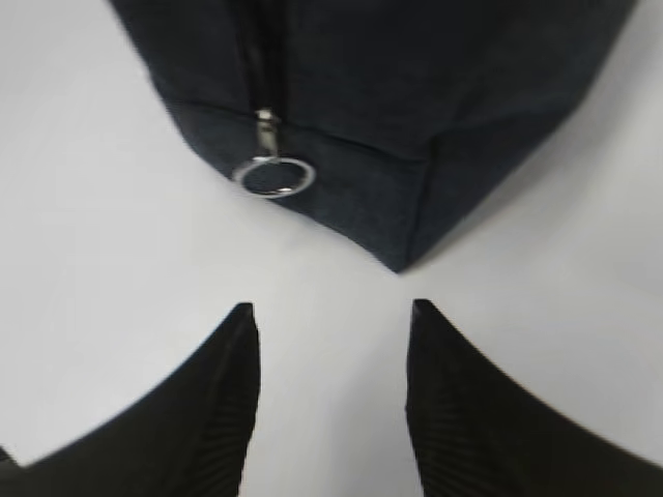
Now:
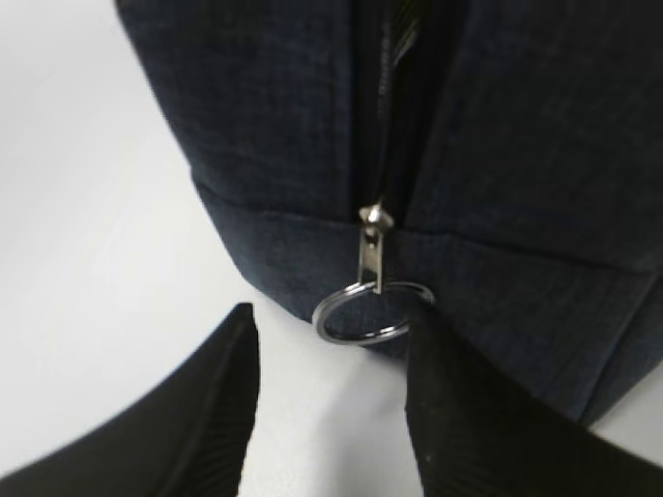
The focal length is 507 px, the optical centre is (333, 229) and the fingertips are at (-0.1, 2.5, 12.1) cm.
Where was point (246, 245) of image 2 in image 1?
[190, 128]
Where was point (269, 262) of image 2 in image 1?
[206, 140]
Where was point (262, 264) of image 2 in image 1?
[202, 142]
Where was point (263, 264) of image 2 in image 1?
[202, 142]
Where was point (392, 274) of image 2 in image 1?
[283, 153]
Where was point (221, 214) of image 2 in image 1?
[171, 106]
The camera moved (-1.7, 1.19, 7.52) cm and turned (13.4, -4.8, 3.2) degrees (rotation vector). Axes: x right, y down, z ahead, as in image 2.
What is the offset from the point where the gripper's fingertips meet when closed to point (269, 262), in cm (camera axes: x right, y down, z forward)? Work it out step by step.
Same point in image 1: (206, 140)
Lens distortion: too large to triangulate
Depth ≈ 13.7 cm
Right of the camera = (x − centre x) × depth ÷ focal length = (269 − 333) × 13.7 ÷ 507 = -1.7 cm
Down from the camera = (y − centre y) × depth ÷ focal length = (262 − 229) × 13.7 ÷ 507 = 0.9 cm
Offset = (right, down, depth) − fingertips = (-1.7, 0.9, 13.7) − (-0.1, 2.5, 12.1) = (-1.6, -1.6, 1.6) cm
Between the fingers? no
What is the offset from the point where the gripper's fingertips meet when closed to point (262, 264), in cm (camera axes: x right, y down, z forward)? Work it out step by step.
Same point in image 1: (202, 142)
Lens distortion: small
Corrected for the turn = (202, 142) rotated by (-13.4, 4.8, -3.2) degrees = (247, 268)
Disparity in x = 247 − 262 = -15 px
Pixels from centre = 247 − 333 = -86 px
Depth = (focal length × move right − pixels from centre × move ahead) ÷ disparity = (507 × (-1.7) − (-86) × 7.52) ÷ (-15) = (-861.9 − (-646.72)) ÷ (-15) = -215.18 ÷ (-15) = 14.3 cm
Right of the camera = (x − centre x) × depth ÷ focal length = (262 − 333) × 14.3 ÷ 507 = -2.0 cm
Down from the camera = (y − centre y) × depth ÷ focal length = (264 − 229) × 14.3 ÷ 507 = 1.0 cm
Offset = (right, down, depth) − fingertips = (-2.0, 1.0, 14.3) − (-0.1, 2.5, 12.1) = (-1.9, -1.5, 2.2) cm
Between the fingers? no
